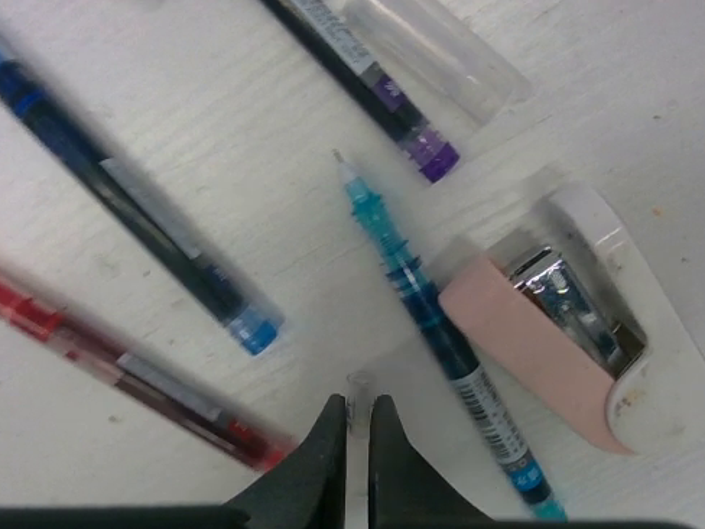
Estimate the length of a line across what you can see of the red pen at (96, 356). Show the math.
Real span: about 1.0 cm
Edge pixels: (88, 371), (108, 337)
Span in pixels = sqrt((108 - 88)^2 + (371 - 337)^2) = 39 px
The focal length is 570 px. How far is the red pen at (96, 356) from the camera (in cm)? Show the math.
Distance from the camera = focal length * real span / span in pixels = 570 * 1.0 / 39 = 14.6 cm
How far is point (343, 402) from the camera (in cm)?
14.8
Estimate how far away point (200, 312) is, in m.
0.149
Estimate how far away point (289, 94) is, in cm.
13.1
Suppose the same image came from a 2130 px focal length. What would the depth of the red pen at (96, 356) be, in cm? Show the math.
Distance from the camera = focal length * real span / span in pixels = 2130 * 1.0 / 39 = 54.6 cm
